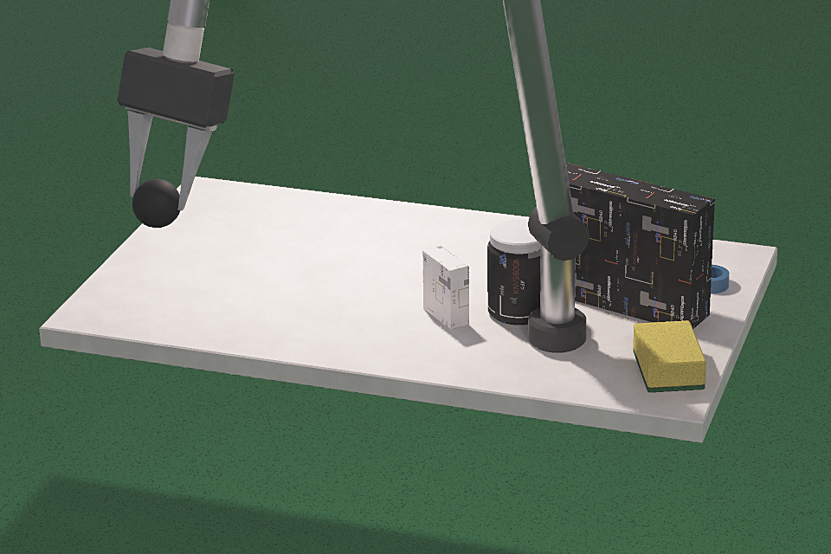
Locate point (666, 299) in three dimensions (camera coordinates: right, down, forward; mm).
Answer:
(323, 29, 3037)

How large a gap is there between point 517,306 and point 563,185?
0.695ft

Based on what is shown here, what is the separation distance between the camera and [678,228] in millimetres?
2984

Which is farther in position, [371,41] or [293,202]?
[371,41]

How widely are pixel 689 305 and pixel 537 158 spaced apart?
0.303 metres

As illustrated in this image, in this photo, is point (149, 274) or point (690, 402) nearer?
point (690, 402)

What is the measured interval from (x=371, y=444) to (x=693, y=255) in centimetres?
120.0

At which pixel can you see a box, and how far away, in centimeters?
[642, 248], 302.7 centimeters

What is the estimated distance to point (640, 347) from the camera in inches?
115.70

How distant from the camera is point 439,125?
5.314 metres

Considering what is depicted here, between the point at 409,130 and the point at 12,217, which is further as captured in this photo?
the point at 409,130

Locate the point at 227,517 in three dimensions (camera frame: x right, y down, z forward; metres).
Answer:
(-0.308, 0.392, 3.868)

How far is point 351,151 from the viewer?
17.046 feet

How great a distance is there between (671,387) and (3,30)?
3.369 m

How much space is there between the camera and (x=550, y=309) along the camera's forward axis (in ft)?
9.790

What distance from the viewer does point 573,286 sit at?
9.775 ft

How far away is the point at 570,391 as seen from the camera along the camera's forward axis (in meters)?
2.906

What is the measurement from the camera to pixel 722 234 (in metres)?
4.791

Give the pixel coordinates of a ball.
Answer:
(156, 203)
